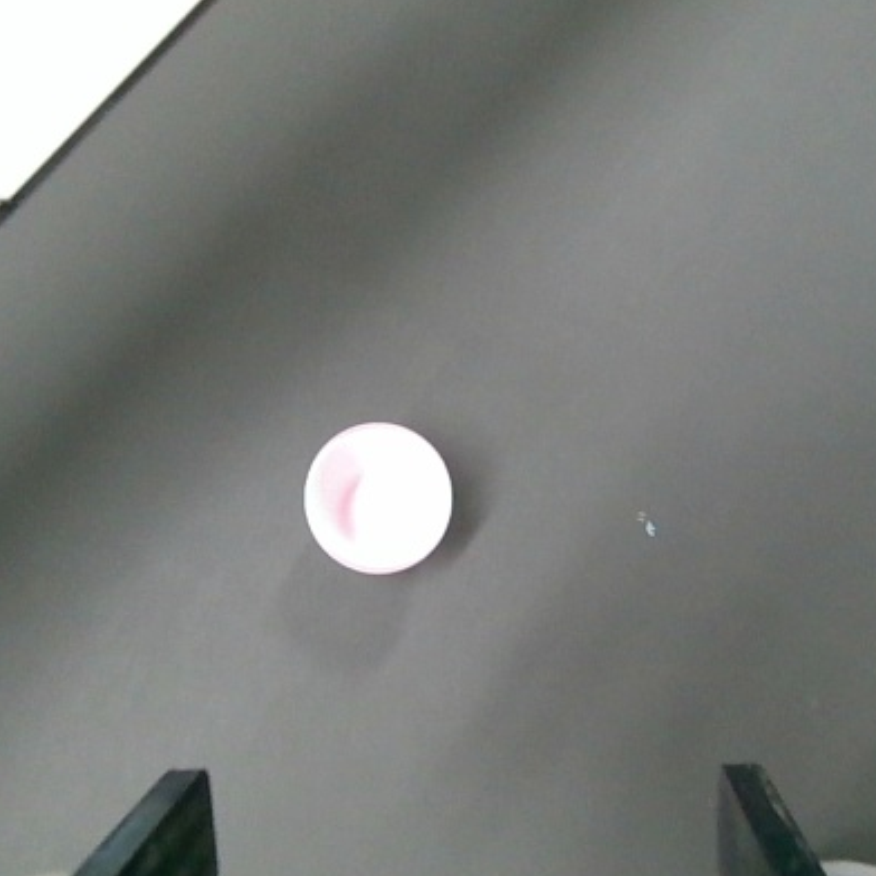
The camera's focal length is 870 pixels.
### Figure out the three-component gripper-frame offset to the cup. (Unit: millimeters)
71 left, 32 up and 325 forward

